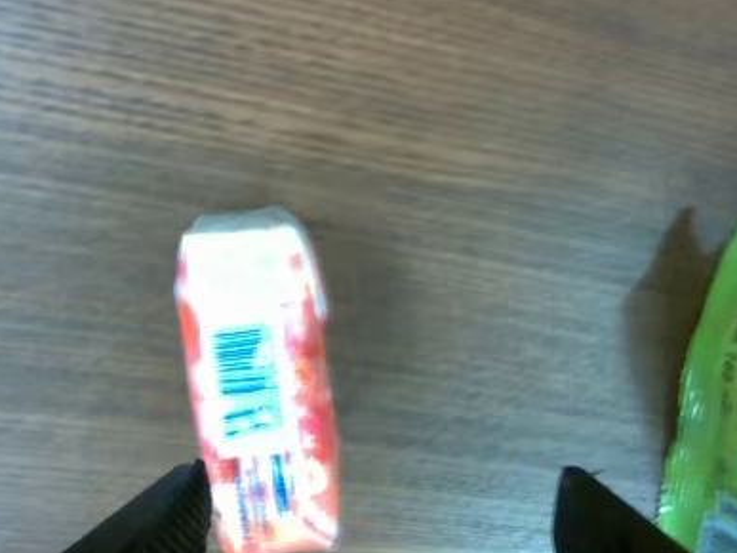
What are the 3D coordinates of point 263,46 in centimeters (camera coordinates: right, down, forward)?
(-2.8, -6.2, 16.6)

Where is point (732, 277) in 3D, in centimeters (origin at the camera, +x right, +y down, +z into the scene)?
(11.1, 0.0, 18.5)

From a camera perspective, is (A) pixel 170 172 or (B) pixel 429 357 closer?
(A) pixel 170 172

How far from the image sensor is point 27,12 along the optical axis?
155 mm

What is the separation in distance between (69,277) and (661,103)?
181 mm

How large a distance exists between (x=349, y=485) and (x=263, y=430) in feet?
0.242

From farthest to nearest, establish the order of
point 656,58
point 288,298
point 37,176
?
1. point 656,58
2. point 37,176
3. point 288,298

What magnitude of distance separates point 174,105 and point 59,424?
0.094 metres

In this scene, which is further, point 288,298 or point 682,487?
point 682,487

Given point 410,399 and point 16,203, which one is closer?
point 16,203

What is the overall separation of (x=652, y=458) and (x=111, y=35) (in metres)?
0.212

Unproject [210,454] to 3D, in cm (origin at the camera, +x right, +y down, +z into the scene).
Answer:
(-3.3, 3.7, 13.0)

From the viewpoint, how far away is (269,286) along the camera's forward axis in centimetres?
12.5

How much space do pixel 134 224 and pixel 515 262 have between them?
0.111m

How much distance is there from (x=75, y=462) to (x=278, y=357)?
0.296ft

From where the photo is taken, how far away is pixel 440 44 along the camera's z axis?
17.4cm

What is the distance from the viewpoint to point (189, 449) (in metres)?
0.183

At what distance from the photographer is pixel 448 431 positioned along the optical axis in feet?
0.640

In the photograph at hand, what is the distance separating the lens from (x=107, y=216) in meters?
0.167

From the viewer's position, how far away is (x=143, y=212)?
0.169 m

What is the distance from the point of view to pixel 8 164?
0.161 m

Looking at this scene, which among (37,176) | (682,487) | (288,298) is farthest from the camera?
(682,487)

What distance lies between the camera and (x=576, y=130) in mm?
184
